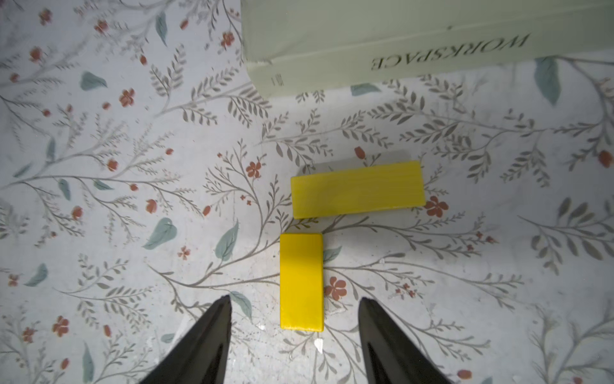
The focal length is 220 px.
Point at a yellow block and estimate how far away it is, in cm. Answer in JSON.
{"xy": [301, 247], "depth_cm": 15.0}
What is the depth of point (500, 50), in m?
0.143
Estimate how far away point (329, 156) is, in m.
0.169
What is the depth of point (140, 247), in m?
0.186
